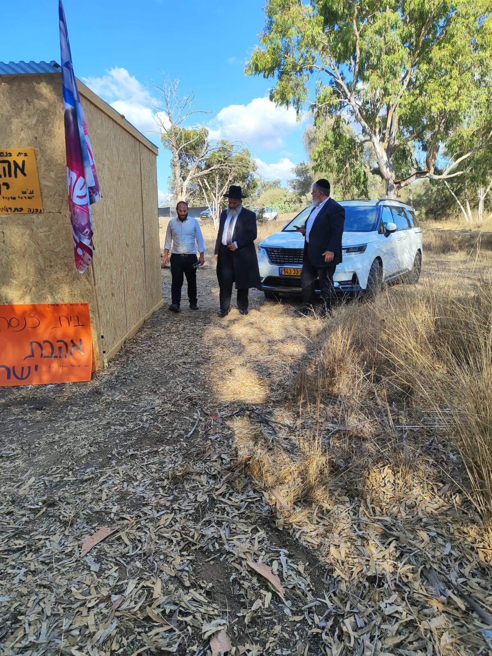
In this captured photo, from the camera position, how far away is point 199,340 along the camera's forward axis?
18.6 ft

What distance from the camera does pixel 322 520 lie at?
92.3 inches

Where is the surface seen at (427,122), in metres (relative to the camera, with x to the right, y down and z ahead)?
(7.13, -8.08, 16.75)

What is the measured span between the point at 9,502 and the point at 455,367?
9.90 ft

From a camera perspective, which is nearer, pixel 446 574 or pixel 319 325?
pixel 446 574

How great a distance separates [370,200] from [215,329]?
4.72 m

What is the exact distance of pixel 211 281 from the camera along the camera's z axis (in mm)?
10898

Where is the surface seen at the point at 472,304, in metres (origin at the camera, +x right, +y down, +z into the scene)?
(2.29, -0.24, 4.31)

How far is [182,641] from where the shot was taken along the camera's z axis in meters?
1.70

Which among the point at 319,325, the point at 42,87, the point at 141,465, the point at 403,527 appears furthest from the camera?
the point at 319,325

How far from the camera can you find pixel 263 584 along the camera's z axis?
1964mm

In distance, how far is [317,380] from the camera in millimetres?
3795

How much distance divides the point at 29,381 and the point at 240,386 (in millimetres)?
2151

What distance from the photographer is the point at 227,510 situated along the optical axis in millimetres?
2436

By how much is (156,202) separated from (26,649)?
670 centimetres

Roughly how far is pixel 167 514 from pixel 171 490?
0.22 m

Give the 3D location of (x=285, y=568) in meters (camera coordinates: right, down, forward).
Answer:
(0.19, 1.15, 2.04)

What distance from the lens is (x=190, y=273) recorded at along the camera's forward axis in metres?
7.05

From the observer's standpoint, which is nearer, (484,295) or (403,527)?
(403,527)

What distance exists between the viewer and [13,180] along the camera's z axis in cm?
409

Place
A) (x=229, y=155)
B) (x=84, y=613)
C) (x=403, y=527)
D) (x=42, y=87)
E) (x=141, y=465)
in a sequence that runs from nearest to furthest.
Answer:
(x=84, y=613) → (x=403, y=527) → (x=141, y=465) → (x=42, y=87) → (x=229, y=155)

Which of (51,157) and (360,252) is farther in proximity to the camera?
(360,252)

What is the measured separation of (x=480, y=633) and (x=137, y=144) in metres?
6.31
